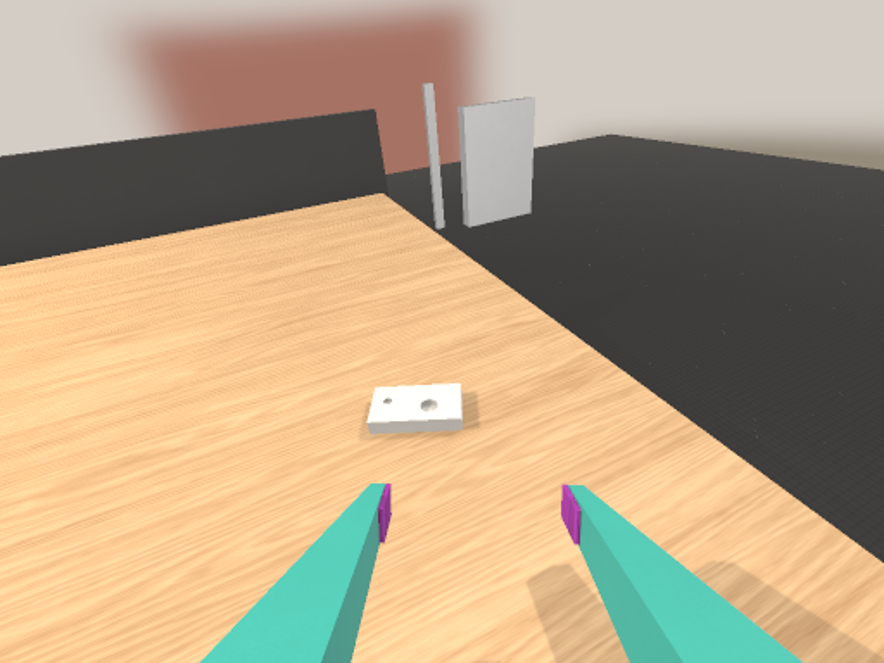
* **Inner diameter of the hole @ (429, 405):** 1.2 cm
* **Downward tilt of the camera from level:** 34 deg
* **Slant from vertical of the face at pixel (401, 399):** 90 deg
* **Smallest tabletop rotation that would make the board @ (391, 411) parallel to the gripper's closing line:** 0 deg
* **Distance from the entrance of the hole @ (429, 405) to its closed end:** 0.5 cm
